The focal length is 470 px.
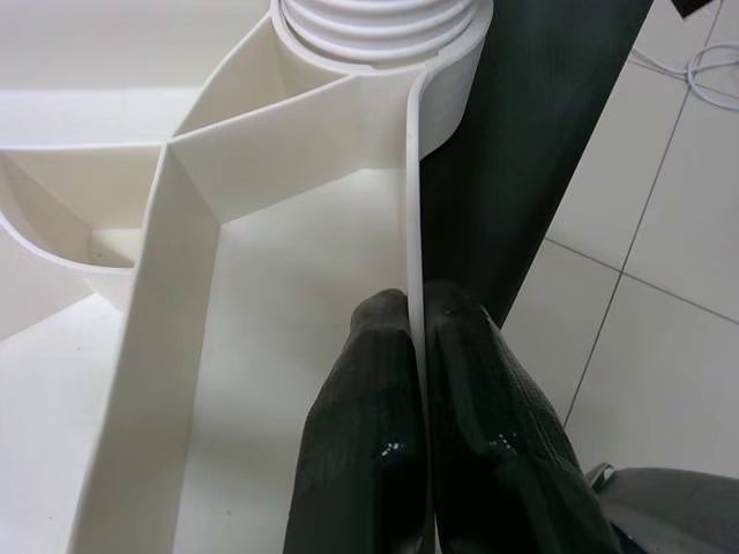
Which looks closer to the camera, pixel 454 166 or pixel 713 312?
pixel 454 166

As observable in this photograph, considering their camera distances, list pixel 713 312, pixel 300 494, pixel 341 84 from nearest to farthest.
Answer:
pixel 300 494 < pixel 341 84 < pixel 713 312

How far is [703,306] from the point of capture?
87.0 centimetres

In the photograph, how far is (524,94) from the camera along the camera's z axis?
20.3 cm

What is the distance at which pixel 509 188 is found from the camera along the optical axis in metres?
0.184

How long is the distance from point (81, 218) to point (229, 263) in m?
0.070

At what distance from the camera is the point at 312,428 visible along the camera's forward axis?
0.214 feet

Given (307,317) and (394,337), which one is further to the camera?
(307,317)

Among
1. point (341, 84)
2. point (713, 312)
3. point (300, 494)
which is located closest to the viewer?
point (300, 494)

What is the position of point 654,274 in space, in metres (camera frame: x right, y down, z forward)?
(0.542, -0.005, 0.917)

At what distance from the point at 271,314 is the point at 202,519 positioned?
0.063 meters

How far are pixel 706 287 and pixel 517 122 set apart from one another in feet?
2.918

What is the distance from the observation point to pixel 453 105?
178 mm

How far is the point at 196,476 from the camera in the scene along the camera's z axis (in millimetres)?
137

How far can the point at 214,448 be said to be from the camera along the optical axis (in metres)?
0.140

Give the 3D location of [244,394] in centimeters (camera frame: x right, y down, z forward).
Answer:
(-4.0, 3.6, 14.7)

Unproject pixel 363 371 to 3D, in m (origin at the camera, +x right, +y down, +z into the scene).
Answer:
(-0.002, 0.013, 0.067)

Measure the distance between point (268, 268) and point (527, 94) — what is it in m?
0.132

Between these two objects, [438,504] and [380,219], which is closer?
[438,504]

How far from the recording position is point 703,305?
0.871m

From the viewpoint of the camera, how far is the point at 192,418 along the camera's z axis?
0.478 feet

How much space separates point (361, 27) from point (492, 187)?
78mm
